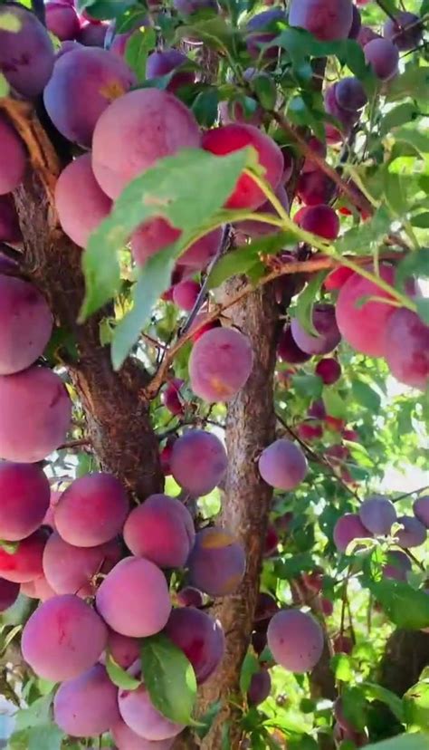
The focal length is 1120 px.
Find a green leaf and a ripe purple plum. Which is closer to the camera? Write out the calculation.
Green leaf: pixel (162, 203), depth ~ 37.5 cm
Ripe purple plum: pixel (139, 137), depth ~ 47.7 cm
Depths: 37.5 < 47.7
Closer: green leaf
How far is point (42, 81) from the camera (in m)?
0.542
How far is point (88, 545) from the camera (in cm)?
64.1
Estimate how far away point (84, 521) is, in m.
0.629
